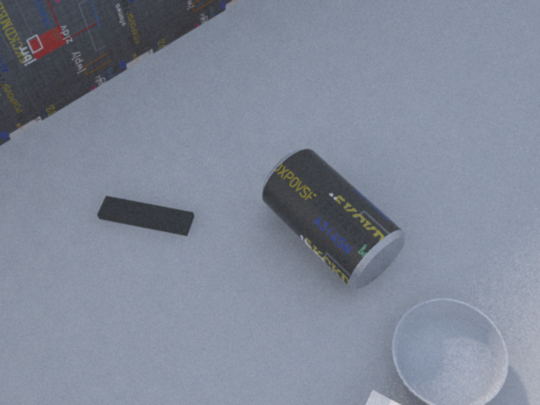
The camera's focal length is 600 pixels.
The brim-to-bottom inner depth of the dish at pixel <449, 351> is 0.02 meters.
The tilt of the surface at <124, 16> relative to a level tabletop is 90°.
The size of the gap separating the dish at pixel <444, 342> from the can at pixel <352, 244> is 0.04 meters.
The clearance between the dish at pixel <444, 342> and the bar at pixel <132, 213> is 0.21 meters.
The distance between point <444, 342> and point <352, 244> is 0.12 meters.
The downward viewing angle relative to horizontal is 57°.
